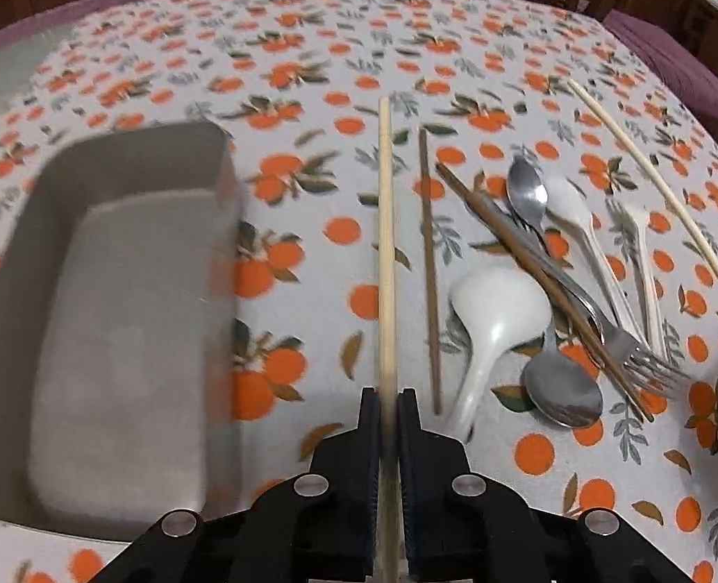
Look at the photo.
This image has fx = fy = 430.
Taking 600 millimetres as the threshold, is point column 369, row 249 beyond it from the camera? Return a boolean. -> false
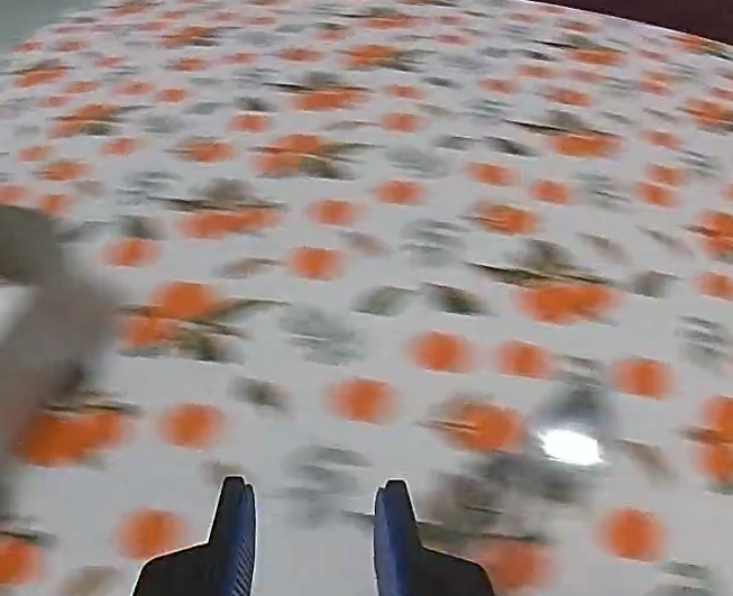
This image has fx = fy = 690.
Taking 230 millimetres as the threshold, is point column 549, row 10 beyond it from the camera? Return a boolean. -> true
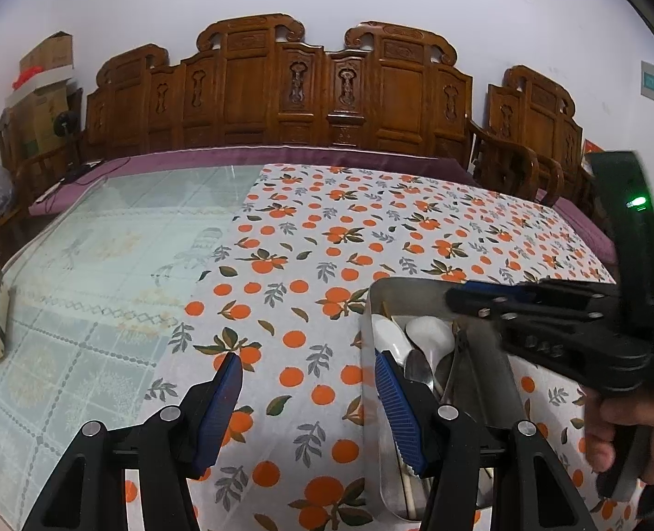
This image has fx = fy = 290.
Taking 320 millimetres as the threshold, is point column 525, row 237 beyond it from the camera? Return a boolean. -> true
